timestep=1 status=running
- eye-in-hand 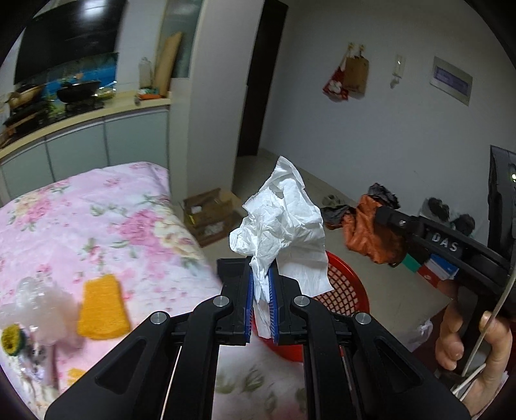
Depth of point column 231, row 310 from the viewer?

70 millimetres

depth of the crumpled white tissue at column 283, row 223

116 millimetres

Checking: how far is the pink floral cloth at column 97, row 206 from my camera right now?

285 millimetres

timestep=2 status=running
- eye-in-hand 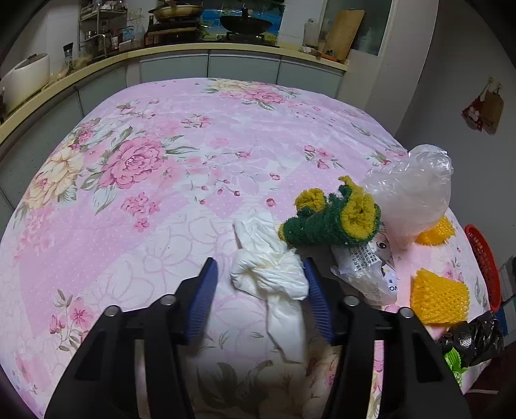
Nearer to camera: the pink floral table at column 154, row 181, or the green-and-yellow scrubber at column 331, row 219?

The green-and-yellow scrubber

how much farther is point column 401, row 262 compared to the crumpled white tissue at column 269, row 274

36 millimetres

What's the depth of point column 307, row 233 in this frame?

113 millimetres

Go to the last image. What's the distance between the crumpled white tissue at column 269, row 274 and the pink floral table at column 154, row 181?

127 millimetres

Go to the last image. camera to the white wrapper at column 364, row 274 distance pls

92 millimetres

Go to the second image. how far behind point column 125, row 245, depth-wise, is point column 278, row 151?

95 millimetres

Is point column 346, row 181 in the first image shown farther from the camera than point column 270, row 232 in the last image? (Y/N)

Y

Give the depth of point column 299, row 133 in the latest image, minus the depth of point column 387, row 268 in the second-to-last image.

-985 millimetres

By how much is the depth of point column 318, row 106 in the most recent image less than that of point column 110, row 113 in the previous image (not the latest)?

358 millimetres

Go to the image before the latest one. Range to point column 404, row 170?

1300 millimetres

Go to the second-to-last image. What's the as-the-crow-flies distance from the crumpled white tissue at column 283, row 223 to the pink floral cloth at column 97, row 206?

361 millimetres

